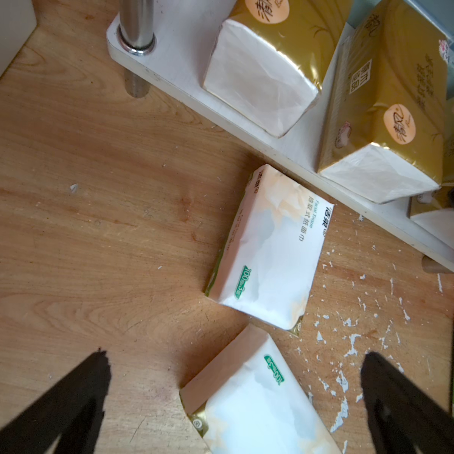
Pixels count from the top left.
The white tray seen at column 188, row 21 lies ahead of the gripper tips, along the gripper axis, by 22 cm.
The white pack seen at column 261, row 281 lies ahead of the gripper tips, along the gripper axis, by 12 cm.
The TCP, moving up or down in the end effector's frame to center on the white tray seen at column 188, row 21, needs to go 13 cm up.
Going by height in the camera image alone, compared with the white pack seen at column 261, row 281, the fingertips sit lower.
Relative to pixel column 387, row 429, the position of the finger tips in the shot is higher.
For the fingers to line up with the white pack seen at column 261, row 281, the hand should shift 3 cm to the right.
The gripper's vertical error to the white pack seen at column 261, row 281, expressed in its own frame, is 6 cm down.
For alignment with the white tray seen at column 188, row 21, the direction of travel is left.
